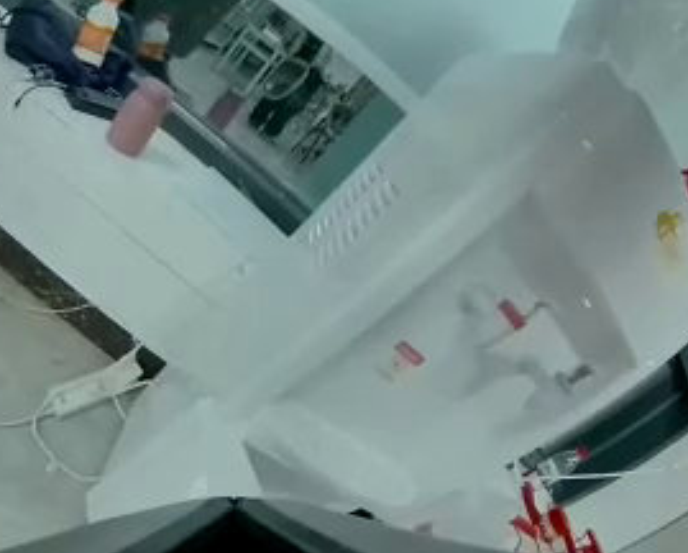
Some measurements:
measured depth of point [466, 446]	43.1 centimetres
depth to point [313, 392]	38.4 centimetres
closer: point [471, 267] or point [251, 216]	Point [471, 267]
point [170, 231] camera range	63.2 centimetres
